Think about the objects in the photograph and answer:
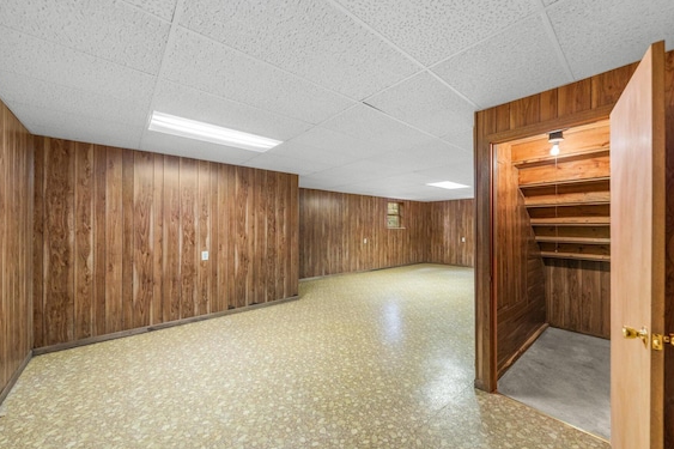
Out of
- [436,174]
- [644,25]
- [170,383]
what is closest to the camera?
[644,25]

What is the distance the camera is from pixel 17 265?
2544 mm

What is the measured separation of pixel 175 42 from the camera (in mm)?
1512

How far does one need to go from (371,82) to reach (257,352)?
257 cm

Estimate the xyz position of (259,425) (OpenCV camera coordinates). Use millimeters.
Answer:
(-483, 1272, 1821)

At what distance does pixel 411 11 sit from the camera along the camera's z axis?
4.08 feet

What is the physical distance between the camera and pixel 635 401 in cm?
113

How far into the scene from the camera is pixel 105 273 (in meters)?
3.30

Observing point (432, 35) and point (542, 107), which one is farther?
point (542, 107)

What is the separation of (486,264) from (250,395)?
2019 millimetres

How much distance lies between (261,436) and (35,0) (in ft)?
7.80

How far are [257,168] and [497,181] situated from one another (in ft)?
10.8

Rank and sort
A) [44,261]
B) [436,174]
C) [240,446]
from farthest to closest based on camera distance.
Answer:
[436,174], [44,261], [240,446]

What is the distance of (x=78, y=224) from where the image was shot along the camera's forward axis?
3.16m

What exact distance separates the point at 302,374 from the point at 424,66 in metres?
2.41

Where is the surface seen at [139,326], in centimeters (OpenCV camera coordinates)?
(-228, 119, 346)

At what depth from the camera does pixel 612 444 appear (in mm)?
1490

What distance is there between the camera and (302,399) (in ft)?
6.78

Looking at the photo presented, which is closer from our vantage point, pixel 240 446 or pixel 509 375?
pixel 240 446

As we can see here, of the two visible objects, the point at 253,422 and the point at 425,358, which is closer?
the point at 253,422

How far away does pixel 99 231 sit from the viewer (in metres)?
3.27

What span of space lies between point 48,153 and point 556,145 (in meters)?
4.75

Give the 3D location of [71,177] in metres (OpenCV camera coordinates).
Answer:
(-2.69, -0.47, 3.12)
